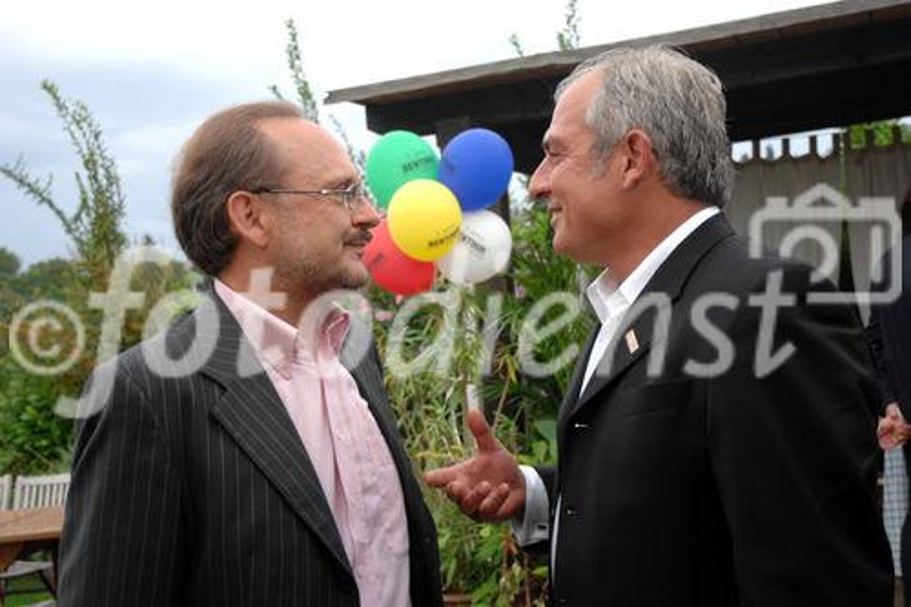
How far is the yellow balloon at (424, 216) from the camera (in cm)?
347.1
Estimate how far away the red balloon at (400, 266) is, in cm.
369.5
